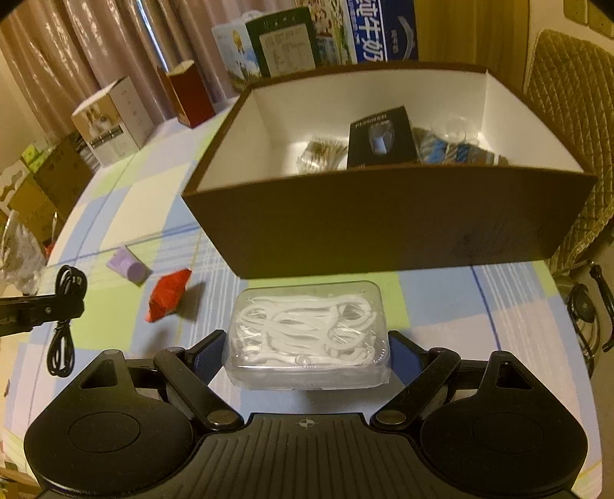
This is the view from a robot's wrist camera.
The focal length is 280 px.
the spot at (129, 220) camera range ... 0.422m
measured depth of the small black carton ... 0.300m
